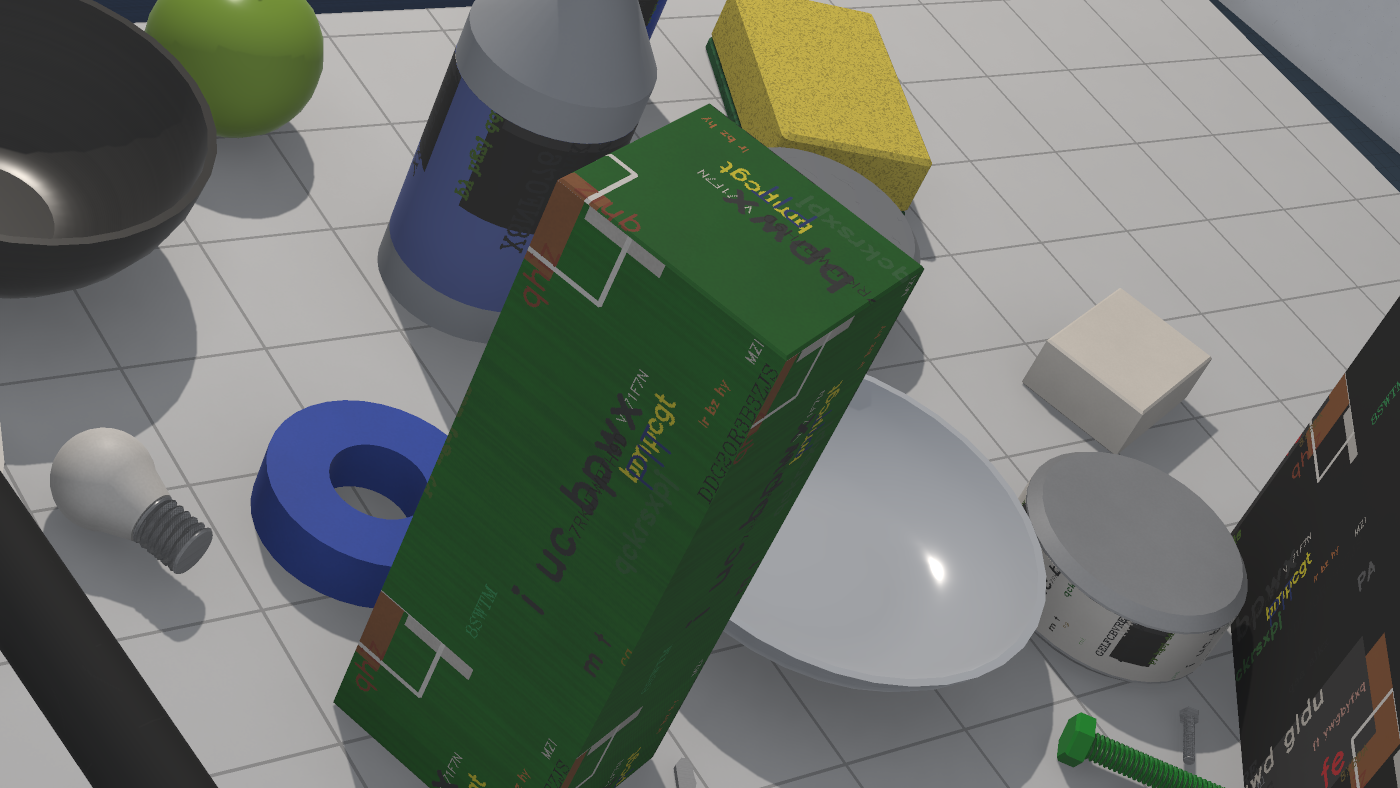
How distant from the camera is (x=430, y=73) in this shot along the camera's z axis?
1017mm

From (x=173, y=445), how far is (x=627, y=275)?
233 millimetres

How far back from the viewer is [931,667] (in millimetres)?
853

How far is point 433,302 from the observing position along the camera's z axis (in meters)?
0.900

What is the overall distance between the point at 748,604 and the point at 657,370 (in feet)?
0.732

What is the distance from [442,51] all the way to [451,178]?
0.171 metres

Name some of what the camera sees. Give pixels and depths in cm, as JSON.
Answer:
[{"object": "can", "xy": [1131, 567], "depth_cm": 89.3}]

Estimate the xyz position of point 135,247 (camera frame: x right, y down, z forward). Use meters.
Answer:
(-0.174, -0.045, 0.810)

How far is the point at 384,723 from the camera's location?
755mm

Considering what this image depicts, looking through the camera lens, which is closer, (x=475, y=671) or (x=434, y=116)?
(x=475, y=671)

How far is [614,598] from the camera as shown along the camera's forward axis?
26.94 inches

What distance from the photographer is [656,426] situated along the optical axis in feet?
2.146

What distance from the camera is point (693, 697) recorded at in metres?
0.821

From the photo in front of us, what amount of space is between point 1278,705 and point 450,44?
410 mm

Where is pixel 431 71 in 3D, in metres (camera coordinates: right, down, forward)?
(-0.104, -0.125, 1.018)

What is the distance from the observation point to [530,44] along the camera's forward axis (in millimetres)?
841

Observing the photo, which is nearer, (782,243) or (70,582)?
(70,582)

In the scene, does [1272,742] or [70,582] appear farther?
[1272,742]
